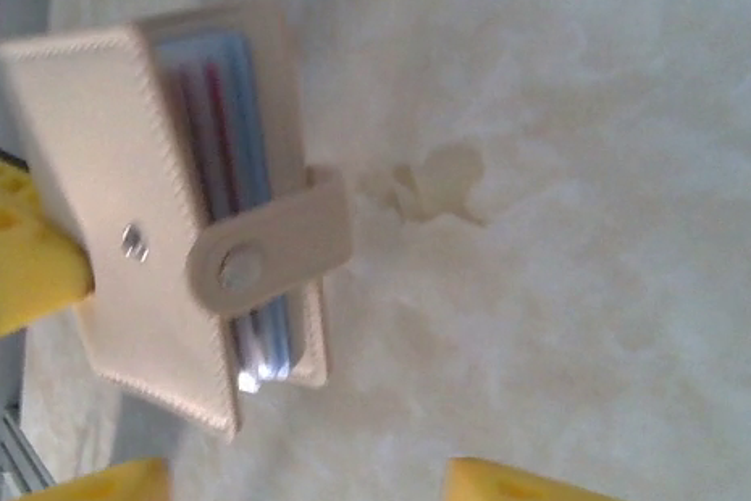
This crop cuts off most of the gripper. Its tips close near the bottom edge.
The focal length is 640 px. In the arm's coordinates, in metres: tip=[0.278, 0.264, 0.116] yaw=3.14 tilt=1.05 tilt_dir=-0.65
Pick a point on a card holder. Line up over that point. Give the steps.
Card holder: pixel (133, 202)
Going straight down, the gripper lands at: (653, 418)
Error right in the image: about -0.067 m
Error up in the image: about 0.052 m
Image right, in the arm's axes = (cos(yaw), sin(yaw)) = (cos(3.14), sin(3.14)) = (-1.000, 0.002)
Image up, in the arm's axes = (-sin(yaw), cos(yaw)) = (-0.002, -1.000)
Move = error right * image right + error up * image up = -0.067 * (-1.000, 0.002) + 0.052 * (-0.002, -1.000) = (0.067, -0.052) m
Target = tip + move = (0.278, 0.264) + (0.067, -0.052) = (0.345, 0.212) m
Length of the move = sqrt(0.067^2 + (-0.052)^2) = 0.085 m
Lined up before the move (within 0.02 m)? 0.085 >= 0.02, so no
